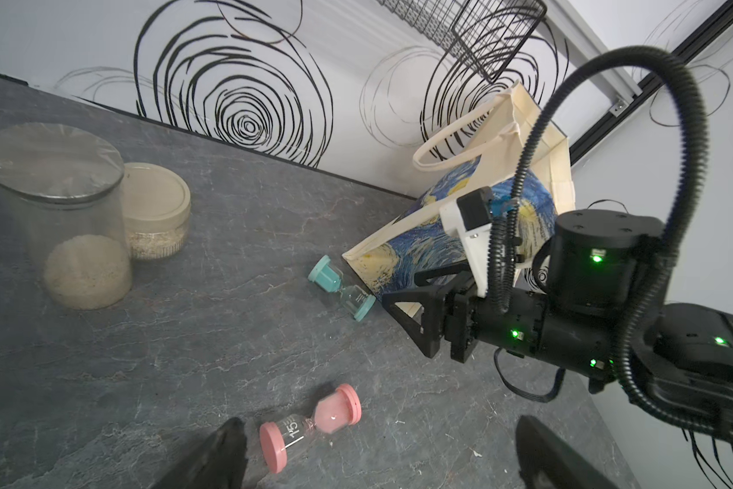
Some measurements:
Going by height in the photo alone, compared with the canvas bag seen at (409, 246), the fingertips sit lower.
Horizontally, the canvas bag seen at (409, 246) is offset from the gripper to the right.
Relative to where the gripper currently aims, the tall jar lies 222 mm to the left and 52 mm up.
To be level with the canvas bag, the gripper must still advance 358 mm.
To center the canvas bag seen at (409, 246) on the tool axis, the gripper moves 48 mm to the right and 100 mm down.
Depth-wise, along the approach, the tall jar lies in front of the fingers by 141 mm.
